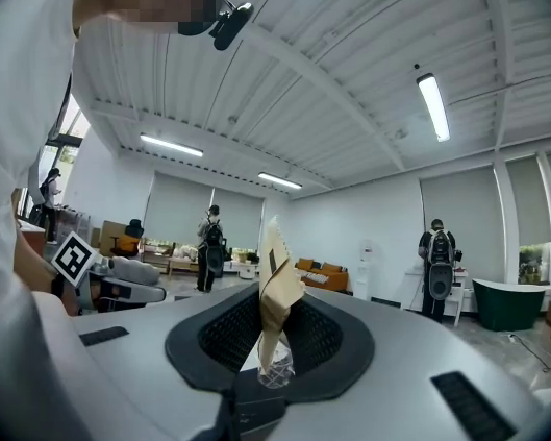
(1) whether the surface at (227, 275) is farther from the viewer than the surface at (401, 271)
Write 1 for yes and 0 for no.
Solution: 1
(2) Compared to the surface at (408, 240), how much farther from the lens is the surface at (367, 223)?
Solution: 80 cm
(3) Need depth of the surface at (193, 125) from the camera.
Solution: 223 cm
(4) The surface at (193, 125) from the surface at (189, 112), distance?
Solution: 34 cm
